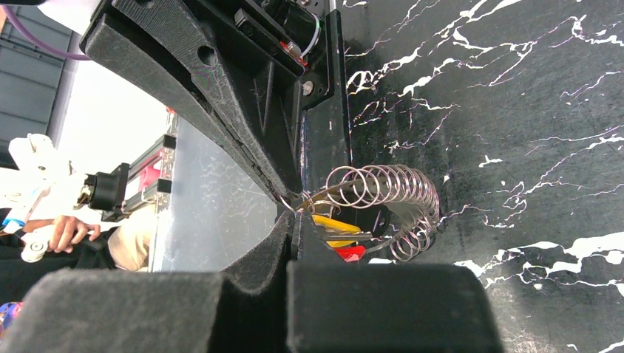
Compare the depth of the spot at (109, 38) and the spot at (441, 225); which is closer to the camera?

the spot at (109, 38)

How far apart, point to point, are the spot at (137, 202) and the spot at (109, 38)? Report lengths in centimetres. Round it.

roughly 75 cm

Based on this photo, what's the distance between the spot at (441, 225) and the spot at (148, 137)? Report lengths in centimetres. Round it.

roughly 88 cm

